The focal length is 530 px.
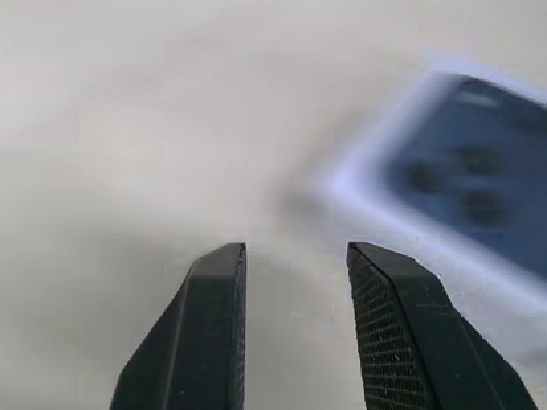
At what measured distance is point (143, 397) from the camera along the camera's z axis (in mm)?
61

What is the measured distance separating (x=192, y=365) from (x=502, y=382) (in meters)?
0.037

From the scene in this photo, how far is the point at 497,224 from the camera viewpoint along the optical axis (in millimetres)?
139

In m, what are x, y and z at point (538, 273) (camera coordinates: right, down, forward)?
(0.065, 0.017, 0.131)

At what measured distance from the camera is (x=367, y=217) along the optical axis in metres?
0.139

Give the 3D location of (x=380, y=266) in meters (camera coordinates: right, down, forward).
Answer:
(0.017, 0.010, 0.083)

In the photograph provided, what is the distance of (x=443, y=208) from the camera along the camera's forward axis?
14.1 cm

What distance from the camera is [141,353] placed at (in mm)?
66

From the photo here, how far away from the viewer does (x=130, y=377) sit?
0.064 metres

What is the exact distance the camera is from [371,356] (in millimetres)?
84

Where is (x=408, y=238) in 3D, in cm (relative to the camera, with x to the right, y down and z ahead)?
(3.4, 0.9, 13.5)

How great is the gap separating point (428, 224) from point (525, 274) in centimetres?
2.6

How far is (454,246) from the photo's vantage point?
0.133 meters

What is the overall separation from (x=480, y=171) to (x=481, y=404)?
103mm

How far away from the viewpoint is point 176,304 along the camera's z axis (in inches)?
2.86
